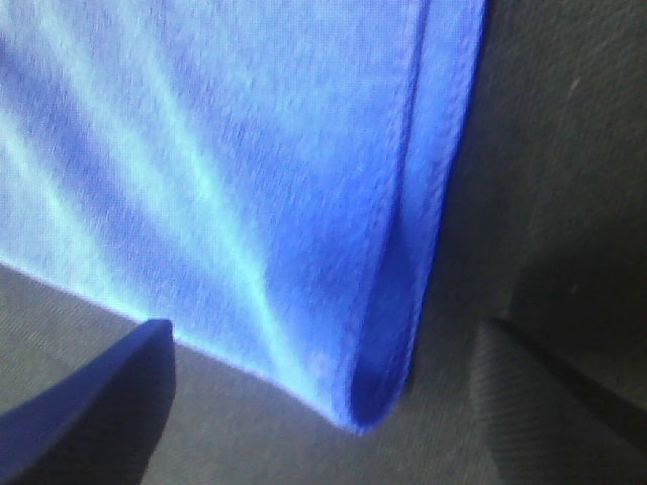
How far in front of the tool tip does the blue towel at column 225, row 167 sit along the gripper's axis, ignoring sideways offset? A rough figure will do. 2 in
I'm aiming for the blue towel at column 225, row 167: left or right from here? Left
